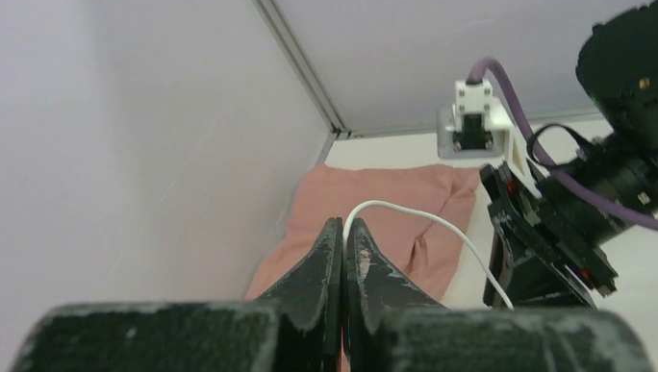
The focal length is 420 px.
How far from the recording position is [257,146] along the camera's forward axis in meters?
0.76

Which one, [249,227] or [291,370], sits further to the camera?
[249,227]

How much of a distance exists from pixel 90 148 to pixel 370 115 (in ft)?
1.85

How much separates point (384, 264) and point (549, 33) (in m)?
0.69

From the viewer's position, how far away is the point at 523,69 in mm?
705

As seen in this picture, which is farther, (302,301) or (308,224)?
(308,224)

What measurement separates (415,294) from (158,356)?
0.190ft

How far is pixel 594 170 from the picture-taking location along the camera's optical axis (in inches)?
9.81

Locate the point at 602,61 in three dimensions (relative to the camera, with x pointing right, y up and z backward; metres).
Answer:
(0.142, 0.065, -0.204)

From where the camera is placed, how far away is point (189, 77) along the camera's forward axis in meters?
0.65

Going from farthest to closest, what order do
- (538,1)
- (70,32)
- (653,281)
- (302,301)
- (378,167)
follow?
(378,167)
(538,1)
(70,32)
(653,281)
(302,301)

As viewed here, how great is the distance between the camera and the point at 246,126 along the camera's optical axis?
2.442ft

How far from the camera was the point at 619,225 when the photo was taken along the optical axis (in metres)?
0.25

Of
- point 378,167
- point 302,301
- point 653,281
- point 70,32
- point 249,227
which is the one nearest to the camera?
point 302,301

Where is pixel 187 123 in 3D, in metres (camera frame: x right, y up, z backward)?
(-0.215, 0.095, -0.641)

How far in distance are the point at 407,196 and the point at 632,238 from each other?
0.32 m

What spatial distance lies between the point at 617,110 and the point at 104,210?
545 millimetres

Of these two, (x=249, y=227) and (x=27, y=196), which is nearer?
(x=27, y=196)

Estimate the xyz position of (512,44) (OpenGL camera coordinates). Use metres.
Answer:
(0.309, 0.239, -0.677)

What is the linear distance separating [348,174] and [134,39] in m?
0.42

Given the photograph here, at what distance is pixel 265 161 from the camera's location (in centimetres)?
77.9

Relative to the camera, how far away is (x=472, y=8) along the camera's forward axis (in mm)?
653

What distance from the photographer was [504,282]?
0.965 ft
